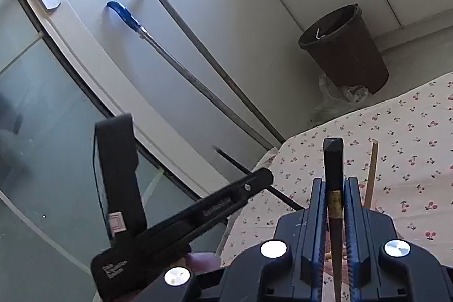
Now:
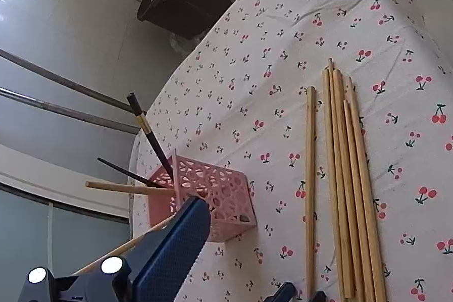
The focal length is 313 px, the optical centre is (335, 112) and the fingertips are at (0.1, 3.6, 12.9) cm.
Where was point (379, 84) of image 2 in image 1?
out of view
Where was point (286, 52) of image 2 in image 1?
out of view
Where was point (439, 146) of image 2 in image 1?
out of view
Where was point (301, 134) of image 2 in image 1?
out of view
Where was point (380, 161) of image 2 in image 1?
out of view
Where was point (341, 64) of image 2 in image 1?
out of view
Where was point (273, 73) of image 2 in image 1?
out of view
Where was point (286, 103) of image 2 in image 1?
out of view
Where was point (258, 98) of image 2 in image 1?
[439, 184]
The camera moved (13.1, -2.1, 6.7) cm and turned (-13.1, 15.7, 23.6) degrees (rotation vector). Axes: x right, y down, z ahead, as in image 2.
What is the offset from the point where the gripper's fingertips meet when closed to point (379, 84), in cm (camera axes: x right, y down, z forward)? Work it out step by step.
Match in image 1: out of view, so can't triangulate
Depth ≈ 29.1 cm
Right of the camera = (x - centre x) · depth / focal length = (379 - 335) · 29.1 / 313 = 4.1 cm
Down from the camera = (y - centre y) · depth / focal length = (84 - 112) · 29.1 / 313 = -2.6 cm
Offset = (right, down, depth) - fingertips = (4.1, -2.6, 29.1) - (0.1, 3.6, 12.9) = (4.0, -6.2, 16.2) cm
Would closing now pinch that exact spot? no
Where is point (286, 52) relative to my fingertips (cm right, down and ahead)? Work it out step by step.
Match in image 1: out of view, so can't triangulate
Depth ≈ 36.9 cm
Right of the camera ≈ -5.9 cm
Down from the camera ≈ -7.2 cm
Offset = (right, down, depth) - fingertips = (-5.9, -7.2, 36.9) - (0.1, 3.6, 12.9) = (-6.0, -10.8, 24.0) cm
Would closing now pinch that exact spot? no
